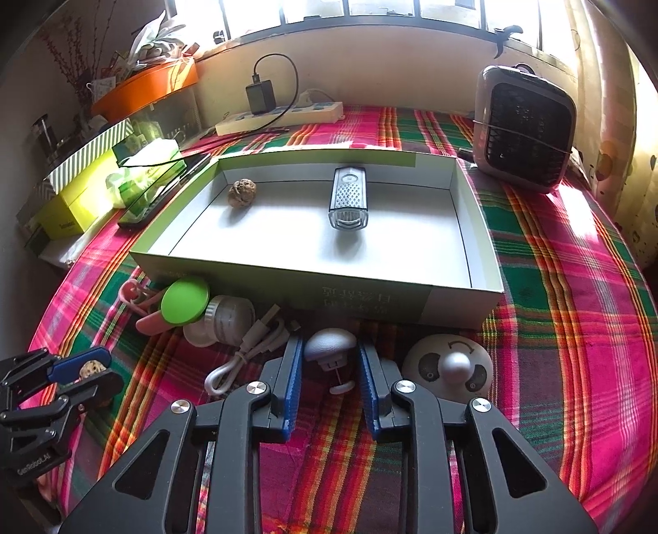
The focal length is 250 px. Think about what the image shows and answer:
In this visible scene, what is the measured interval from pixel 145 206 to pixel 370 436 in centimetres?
37.9

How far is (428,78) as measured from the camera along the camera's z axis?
36.0cm

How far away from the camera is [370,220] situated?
18.9 cm

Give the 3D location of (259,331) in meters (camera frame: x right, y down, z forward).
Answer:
(-0.035, 0.029, 0.124)

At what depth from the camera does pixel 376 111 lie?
41.2cm

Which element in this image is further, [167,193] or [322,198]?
[167,193]

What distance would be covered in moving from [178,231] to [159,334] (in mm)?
98

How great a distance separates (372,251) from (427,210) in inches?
2.66

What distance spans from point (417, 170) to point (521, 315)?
148mm

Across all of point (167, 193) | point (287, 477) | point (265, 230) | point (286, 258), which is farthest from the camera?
point (167, 193)

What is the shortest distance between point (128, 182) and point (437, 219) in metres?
0.401

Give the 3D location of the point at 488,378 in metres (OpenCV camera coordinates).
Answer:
(0.074, 0.047, 0.092)

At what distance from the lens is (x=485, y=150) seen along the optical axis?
20.4cm

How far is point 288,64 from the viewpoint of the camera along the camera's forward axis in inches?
15.64

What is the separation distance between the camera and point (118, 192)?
262 mm

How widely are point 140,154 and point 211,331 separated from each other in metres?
0.367

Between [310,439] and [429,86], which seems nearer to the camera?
[310,439]

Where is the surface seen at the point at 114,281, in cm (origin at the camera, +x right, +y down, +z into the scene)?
(-21.6, 0.6, 18.9)

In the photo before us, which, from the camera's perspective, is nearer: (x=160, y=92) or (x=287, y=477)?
(x=287, y=477)

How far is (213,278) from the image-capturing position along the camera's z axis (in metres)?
0.141

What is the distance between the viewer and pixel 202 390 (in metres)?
0.119

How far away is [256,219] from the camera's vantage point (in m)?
0.208

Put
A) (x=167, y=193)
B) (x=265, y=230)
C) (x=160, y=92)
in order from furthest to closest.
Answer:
(x=160, y=92)
(x=167, y=193)
(x=265, y=230)
